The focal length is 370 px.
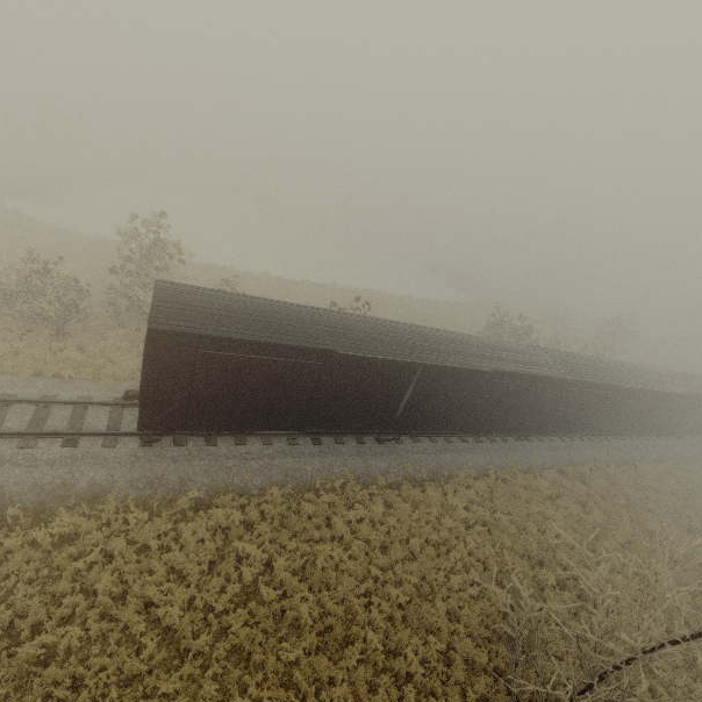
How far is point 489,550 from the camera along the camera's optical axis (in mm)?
13813

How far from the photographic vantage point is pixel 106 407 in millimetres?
13336

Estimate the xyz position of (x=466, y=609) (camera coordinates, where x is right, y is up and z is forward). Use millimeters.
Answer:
(3571, -7984, 11424)

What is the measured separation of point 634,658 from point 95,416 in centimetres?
1596

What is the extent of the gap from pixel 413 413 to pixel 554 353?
10.3m

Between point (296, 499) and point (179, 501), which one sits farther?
point (296, 499)

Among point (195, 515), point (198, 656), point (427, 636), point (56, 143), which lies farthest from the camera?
point (56, 143)

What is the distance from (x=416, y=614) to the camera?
36.9 feet

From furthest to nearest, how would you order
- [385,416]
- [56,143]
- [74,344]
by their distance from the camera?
[56,143] → [74,344] → [385,416]

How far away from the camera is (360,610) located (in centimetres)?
1052

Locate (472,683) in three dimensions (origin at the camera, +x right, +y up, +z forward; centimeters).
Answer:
(332, -911, 1011)

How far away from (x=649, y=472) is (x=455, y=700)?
848 inches

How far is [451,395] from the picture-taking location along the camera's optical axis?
15920 mm

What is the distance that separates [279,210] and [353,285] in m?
33.5

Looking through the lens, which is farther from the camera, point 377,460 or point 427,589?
point 377,460

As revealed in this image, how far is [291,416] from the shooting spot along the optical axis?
13.4 metres

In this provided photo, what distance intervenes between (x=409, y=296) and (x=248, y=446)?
34.0 m

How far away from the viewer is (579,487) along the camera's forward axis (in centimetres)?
1953

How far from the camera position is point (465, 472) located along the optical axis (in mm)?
17339

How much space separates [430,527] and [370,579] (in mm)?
3177

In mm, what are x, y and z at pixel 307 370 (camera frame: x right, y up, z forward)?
(-1469, -645, 12540)
